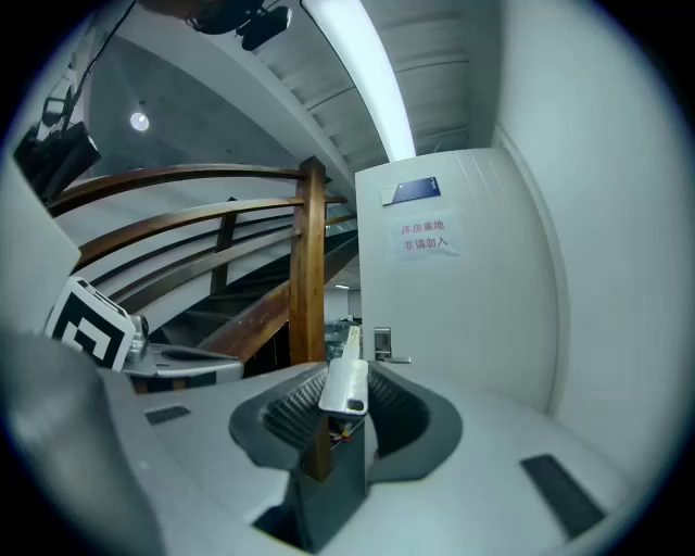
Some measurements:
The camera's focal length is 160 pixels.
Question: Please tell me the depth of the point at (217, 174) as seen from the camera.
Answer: about 50.0 cm

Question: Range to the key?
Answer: about 9.3 cm

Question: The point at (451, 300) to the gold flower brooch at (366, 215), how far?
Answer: I'd need a view that shows the gold flower brooch, and this one doesn't.

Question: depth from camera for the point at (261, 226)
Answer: about 205.9 cm

